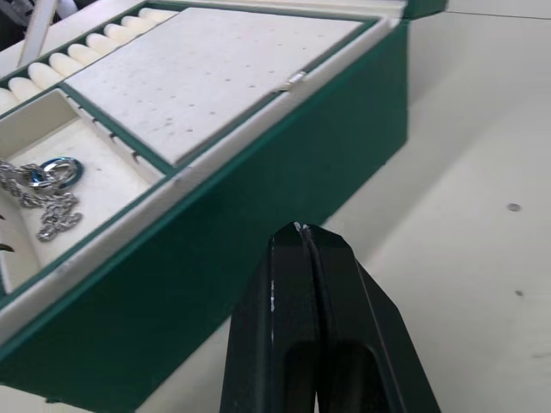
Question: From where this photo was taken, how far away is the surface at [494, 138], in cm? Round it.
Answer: Approximately 15 centimetres

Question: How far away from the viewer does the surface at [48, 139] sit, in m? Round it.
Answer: Approximately 0.21 metres

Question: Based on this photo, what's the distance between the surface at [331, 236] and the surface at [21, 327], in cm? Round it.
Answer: Approximately 8 centimetres

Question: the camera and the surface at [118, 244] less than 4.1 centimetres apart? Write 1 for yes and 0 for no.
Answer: 0

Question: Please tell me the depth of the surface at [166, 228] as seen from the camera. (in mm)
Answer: Approximately 93 millimetres

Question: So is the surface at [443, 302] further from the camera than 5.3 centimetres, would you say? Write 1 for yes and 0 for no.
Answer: 1

